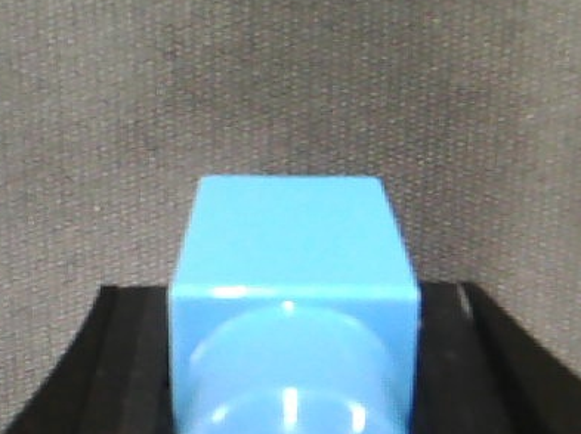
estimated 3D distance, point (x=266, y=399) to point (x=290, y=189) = 4 centimeters
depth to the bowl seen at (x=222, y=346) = not in view
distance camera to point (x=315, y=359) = 8 centimeters
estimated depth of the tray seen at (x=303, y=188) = not found
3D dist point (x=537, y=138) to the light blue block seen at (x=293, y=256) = 11 centimeters
